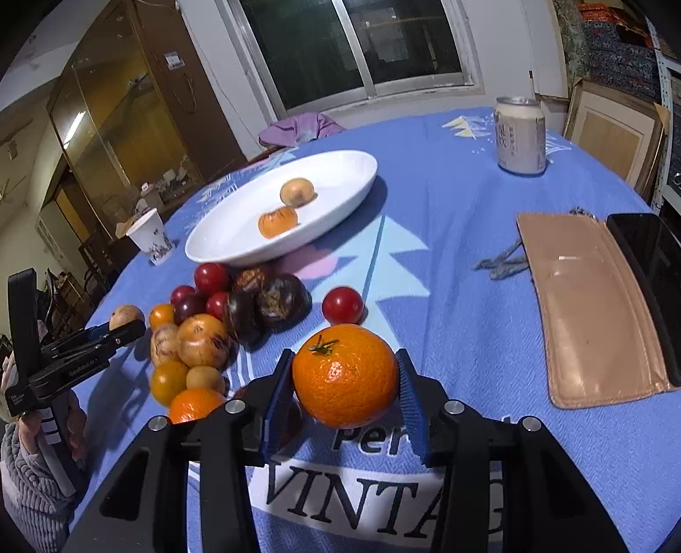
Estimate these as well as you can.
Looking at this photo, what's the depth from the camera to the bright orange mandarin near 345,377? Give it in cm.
Around 9 centimetres.
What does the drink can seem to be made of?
Thin metal
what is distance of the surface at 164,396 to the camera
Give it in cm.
15 centimetres.
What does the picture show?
A black gripper holds an orange citrus fruit over a blue-covered table with more fruit, a white plate, a can and a phone, while another gripper holds a small round item at the left.
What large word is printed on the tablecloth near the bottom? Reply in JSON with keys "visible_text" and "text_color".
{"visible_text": "VINTA", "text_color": "black"}
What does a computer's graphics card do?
It renders the images and video that are shown on the screen.
